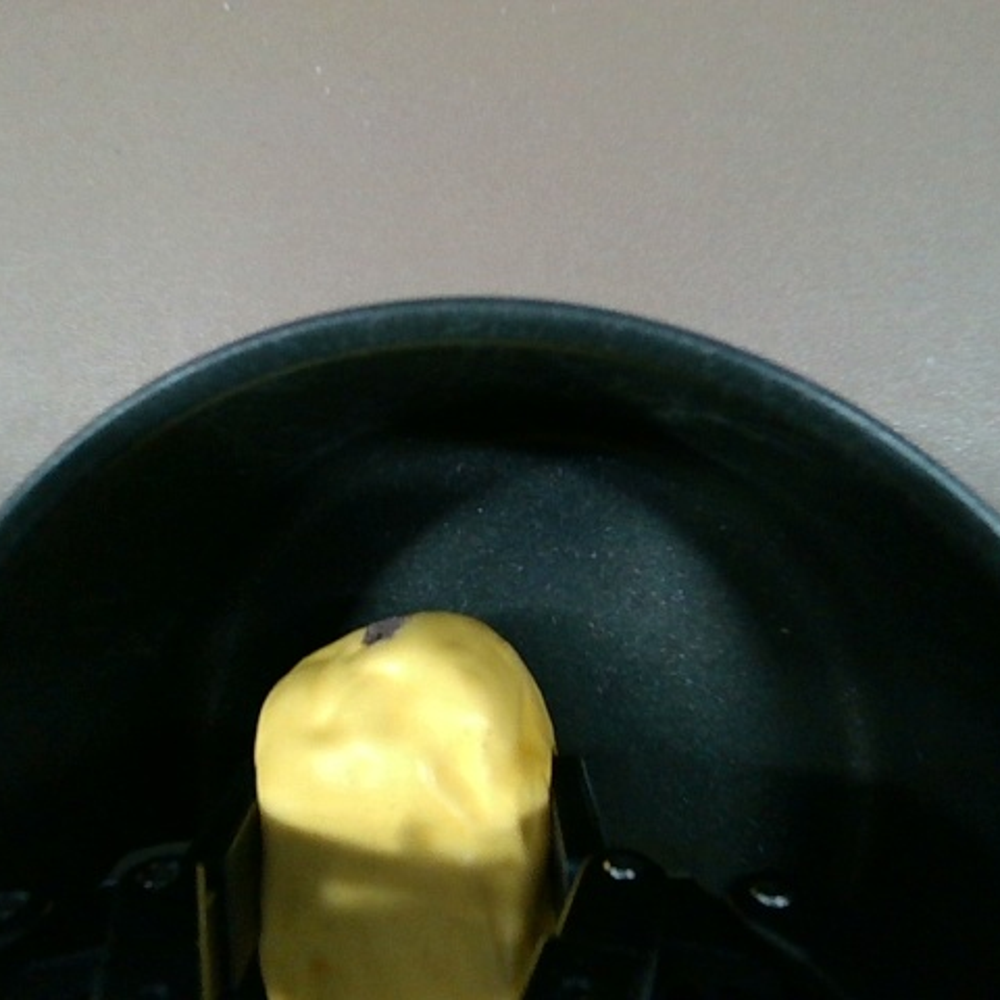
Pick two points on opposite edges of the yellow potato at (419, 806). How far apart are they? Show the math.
Physical span: about 4.9 cm
Edges: (257, 806), (555, 806)
Span in pixels = 555 - 257 = 298 px
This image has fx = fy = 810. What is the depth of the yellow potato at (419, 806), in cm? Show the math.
Depth = focal length * physical span / span in pixels = 810 * 4.9 / 298 = 13.3 cm
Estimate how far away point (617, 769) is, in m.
0.171
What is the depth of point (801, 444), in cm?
10.1
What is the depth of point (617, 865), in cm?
11.3
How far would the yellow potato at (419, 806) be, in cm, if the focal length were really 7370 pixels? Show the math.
Depth = focal length * physical span / span in pixels = 7370 * 4.9 / 298 = 121.2 cm
